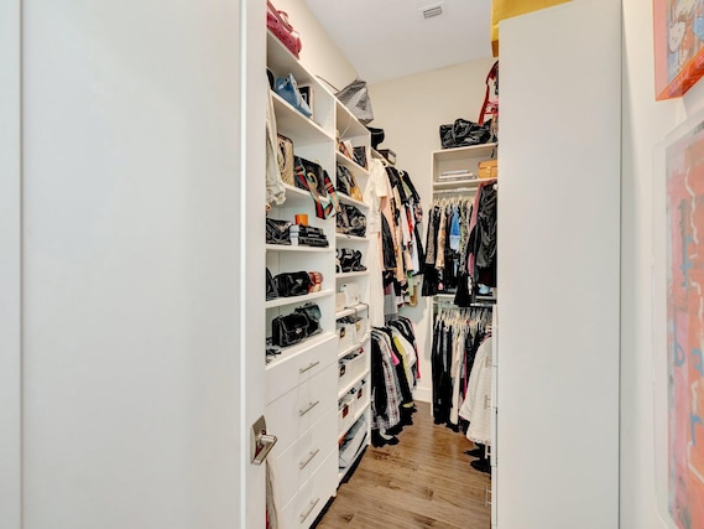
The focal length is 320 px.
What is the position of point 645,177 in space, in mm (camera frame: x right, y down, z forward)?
(713, -212, 829)

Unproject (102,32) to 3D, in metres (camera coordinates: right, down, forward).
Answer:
(-0.33, -0.30, 0.41)

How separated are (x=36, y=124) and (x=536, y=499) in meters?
1.63

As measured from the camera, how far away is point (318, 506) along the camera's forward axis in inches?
66.1

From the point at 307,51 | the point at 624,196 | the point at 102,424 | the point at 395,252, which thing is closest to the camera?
the point at 102,424

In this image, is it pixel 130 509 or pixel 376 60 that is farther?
pixel 376 60

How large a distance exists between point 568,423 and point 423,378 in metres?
2.19

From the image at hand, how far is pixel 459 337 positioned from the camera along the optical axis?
2.67 meters

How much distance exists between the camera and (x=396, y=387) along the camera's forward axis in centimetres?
256

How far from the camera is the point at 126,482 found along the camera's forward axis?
0.44 meters

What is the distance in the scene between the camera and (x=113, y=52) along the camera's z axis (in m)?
0.42

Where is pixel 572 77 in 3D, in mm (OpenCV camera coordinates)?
(742, -634, 1136)

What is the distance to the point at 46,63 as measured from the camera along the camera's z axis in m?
0.35

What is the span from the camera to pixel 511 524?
3.96ft

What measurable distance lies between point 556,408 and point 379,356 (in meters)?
1.47

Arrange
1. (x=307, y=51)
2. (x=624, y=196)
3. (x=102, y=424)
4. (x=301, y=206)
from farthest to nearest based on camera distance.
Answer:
(x=307, y=51) → (x=301, y=206) → (x=624, y=196) → (x=102, y=424)

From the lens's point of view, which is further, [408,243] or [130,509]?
[408,243]

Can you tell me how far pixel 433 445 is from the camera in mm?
2430

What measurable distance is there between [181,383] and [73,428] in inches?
6.2

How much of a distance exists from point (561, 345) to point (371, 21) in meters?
2.47

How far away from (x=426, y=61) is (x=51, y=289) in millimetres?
3329

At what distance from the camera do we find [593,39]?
1106mm
